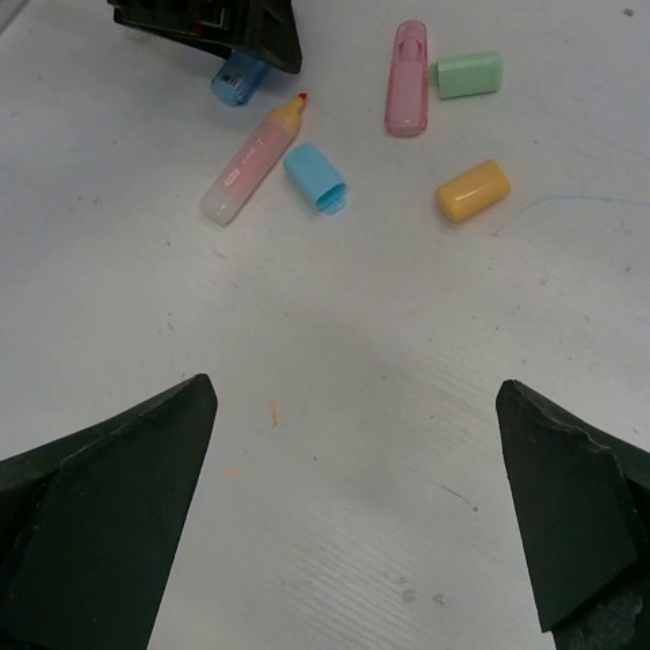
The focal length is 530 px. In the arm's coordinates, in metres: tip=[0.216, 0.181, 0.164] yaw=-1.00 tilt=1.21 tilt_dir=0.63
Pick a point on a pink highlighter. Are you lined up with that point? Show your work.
Pink highlighter: at (408, 77)
Going straight down, the gripper lands at: (405, 447)
Offset right in the image ≈ 0.007 m
Offset up in the image ≈ 0.229 m
Image right, in the arm's axes = (cos(yaw), sin(yaw)) = (cos(-1.00), sin(-1.00)) = (0.540, -0.841)
Image up, in the arm's axes = (-sin(yaw), cos(yaw)) = (0.841, 0.540)
Move = offset right · image right + offset up · image up = 0.007 · (0.540, -0.841) + 0.229 · (0.841, 0.540) = (0.196, 0.118) m
New position = tip + move = (0.216, 0.181) + (0.196, 0.118) = (0.412, 0.299) m
Length of the move = √(0.196² + 0.118²) = 0.229 m
Lined up (within 0.02 m)? 0.229 ≥ 0.02, so no
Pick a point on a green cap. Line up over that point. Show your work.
Green cap: at (465, 75)
Going straight down, the gripper lands at: (405, 447)
Offset right in the image ≈ 0.042 m
Offset up in the image ≈ 0.225 m
Image right, in the arm's axes = (cos(yaw), sin(yaw)) = (cos(-1.00), sin(-1.00)) = (0.540, -0.841)
Image up, in the arm's axes = (-sin(yaw), cos(yaw)) = (0.841, 0.540)
Move = offset right · image right + offset up · image up = 0.042 · (0.540, -0.841) + 0.225 · (0.841, 0.540) = (0.212, 0.086) m
New position = tip + move = (0.216, 0.181) + (0.212, 0.086) = (0.428, 0.267) m
Length of the move = √(0.212² + 0.086²) = 0.229 m
Lined up before moving (within 0.02 m)? 0.229 ≥ 0.02, so no
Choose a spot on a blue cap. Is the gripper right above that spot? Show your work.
Blue cap: at (317, 179)
Going straight down, the gripper lands at: (405, 447)
Offset right in the image ≈ -0.049 m
Offset up in the image ≈ 0.156 m
Image right, in the arm's axes = (cos(yaw), sin(yaw)) = (cos(-1.00), sin(-1.00)) = (0.540, -0.841)
Image up, in the arm's axes = (-sin(yaw), cos(yaw)) = (0.841, 0.540)
Move = offset right · image right + offset up · image up = -0.049 · (0.540, -0.841) + 0.156 · (0.841, 0.540) = (0.105, 0.125) m
New position = tip + move = (0.216, 0.181) + (0.105, 0.125) = (0.321, 0.306) m
Length of the move = √(0.105² + 0.125²) = 0.163 m
Lined up (within 0.02 m)? 0.163 ≥ 0.02, so no
